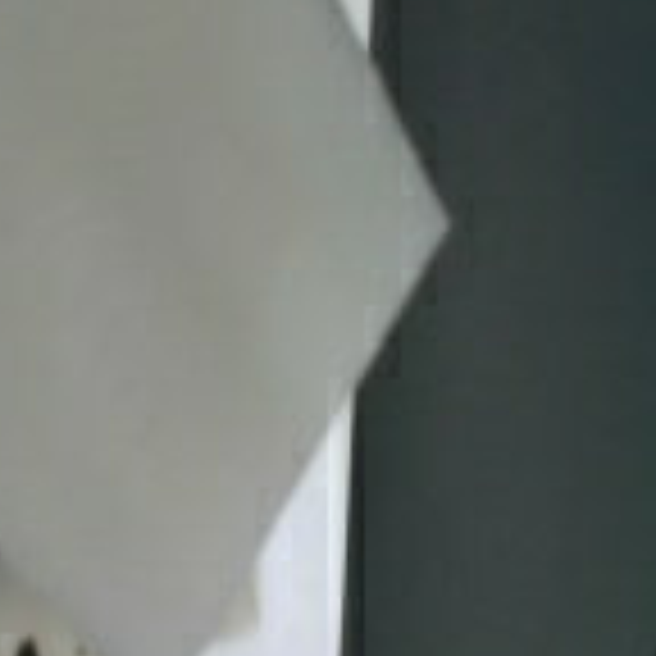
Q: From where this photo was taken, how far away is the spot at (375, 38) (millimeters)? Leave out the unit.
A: 165
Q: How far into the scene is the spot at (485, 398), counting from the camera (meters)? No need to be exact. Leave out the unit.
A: 0.21
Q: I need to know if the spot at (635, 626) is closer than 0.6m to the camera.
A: Yes
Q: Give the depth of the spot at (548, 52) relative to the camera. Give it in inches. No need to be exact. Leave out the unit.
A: 7
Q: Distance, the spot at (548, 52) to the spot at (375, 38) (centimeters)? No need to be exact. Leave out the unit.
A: 5
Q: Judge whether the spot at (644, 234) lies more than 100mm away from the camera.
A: Yes
